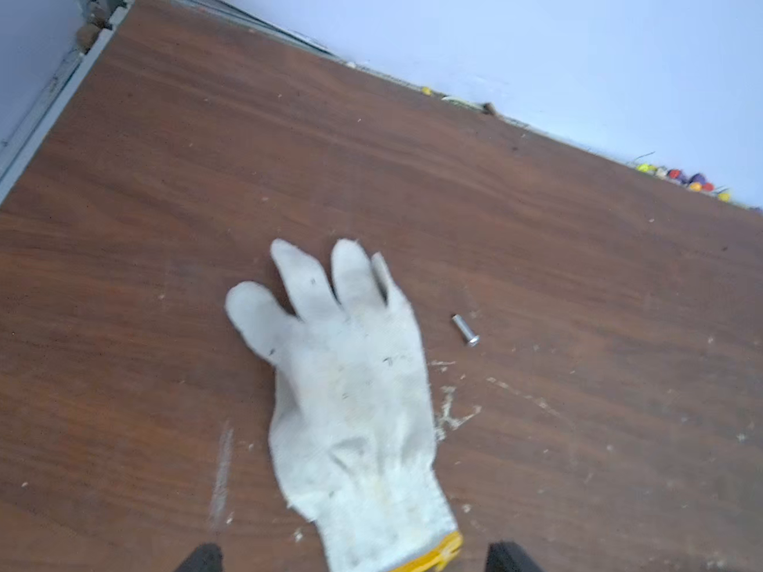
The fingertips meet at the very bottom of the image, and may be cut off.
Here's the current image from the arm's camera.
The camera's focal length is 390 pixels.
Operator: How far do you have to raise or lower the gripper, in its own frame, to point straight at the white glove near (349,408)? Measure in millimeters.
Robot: down 52 mm
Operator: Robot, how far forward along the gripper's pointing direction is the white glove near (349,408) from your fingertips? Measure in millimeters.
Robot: 132 mm
